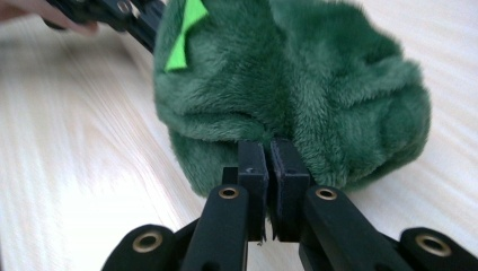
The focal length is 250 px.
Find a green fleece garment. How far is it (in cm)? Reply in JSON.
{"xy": [294, 75], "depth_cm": 11.2}
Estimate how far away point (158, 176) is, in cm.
15.8
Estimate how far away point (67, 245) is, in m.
0.140
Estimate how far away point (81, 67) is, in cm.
22.8
